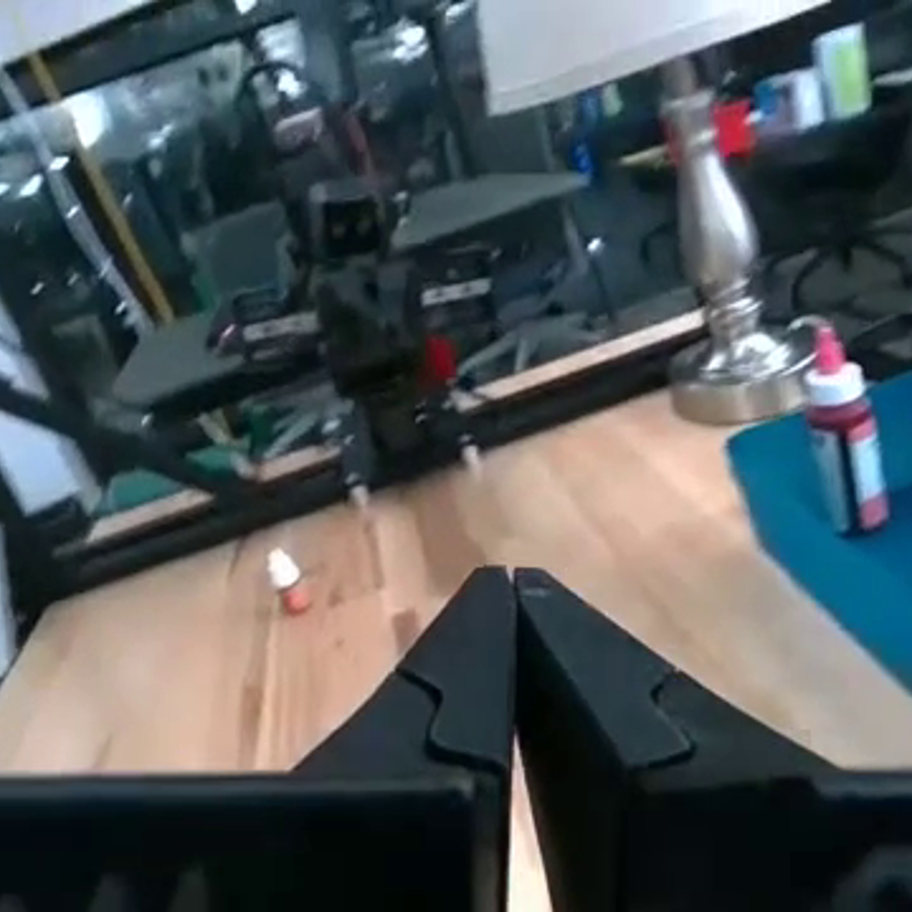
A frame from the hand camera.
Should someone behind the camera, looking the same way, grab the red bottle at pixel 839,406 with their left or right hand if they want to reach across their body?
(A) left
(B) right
(A)
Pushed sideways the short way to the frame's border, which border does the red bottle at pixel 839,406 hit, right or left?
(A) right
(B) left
(A)
